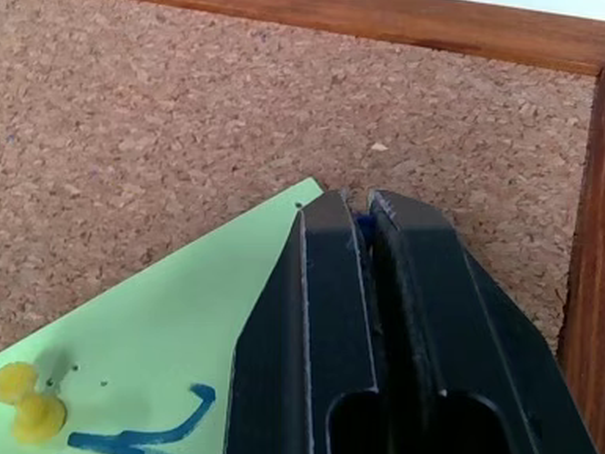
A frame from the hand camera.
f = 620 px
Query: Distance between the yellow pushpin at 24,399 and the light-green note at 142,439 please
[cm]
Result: 1.9
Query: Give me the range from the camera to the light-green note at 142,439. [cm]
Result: 9.4
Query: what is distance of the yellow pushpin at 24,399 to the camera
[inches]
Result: 3.7
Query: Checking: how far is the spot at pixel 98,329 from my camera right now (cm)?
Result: 10.5
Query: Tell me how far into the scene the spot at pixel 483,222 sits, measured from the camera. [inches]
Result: 4.6
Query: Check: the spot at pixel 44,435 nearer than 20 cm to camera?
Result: yes
